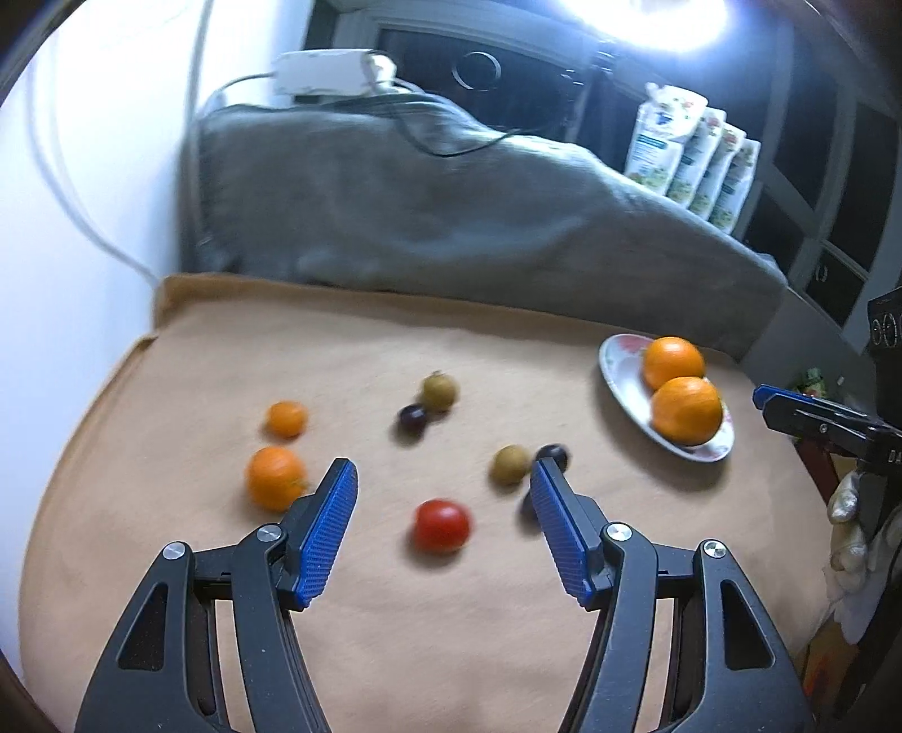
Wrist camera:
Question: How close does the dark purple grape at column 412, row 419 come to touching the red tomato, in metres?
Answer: 0.060 m.

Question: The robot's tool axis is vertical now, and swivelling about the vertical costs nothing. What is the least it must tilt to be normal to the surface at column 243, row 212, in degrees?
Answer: 83 deg.

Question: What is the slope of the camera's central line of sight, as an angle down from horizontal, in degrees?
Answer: 40 deg.

